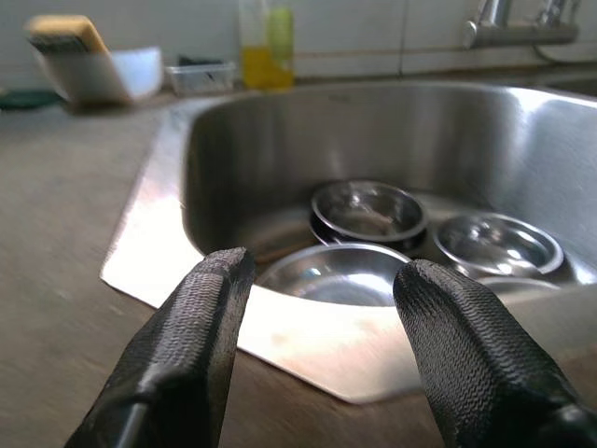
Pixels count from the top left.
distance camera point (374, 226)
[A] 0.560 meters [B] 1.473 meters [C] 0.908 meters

[A] 0.560 meters

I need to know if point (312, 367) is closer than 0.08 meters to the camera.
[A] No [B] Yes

[A] No

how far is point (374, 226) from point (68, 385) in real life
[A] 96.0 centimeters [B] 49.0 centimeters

[B] 49.0 centimeters

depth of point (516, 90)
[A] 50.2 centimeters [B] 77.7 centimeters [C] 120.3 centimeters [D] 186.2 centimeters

[A] 50.2 centimeters

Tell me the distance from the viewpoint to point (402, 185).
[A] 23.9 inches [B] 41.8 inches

[A] 23.9 inches

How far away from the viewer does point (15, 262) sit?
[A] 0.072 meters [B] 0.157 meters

[B] 0.157 meters

